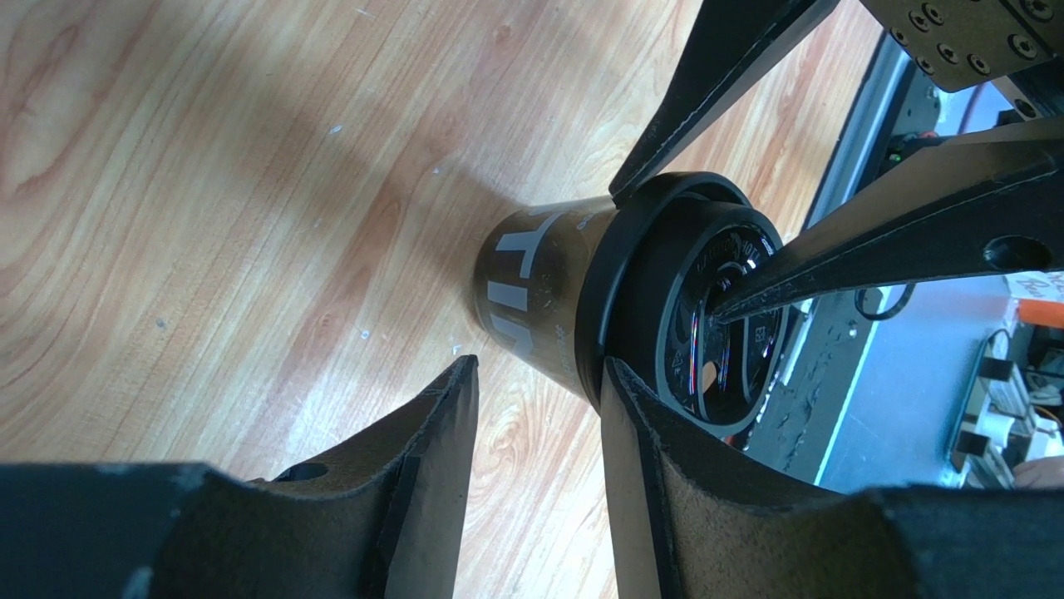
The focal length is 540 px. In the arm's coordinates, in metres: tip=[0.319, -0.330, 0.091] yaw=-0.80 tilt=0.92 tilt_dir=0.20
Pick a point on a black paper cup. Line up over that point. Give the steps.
Black paper cup: at (537, 294)
Going straight down, the gripper lands at: (417, 326)
Error right in the picture ≈ 0.017 m
Error up in the picture ≈ 0.019 m
Picture right, in the arm's axes = (cos(yaw), sin(yaw)) = (cos(-0.80), sin(-0.80)) = (0.697, -0.717)
Picture up, in the arm's axes = (-sin(yaw), cos(yaw)) = (0.717, 0.697)
Move = error right · picture right + error up · picture up = 0.017 · (0.697, -0.717) + 0.019 · (0.717, 0.697) = (0.025, 0.001) m
Goal = tip + move = (0.319, -0.330) + (0.025, 0.001) = (0.344, -0.329) m
Distance to move = √(0.025² + 0.001²) = 0.025 m
Lined up before the move (within 0.02 m)? 0.025 ≥ 0.02, so no
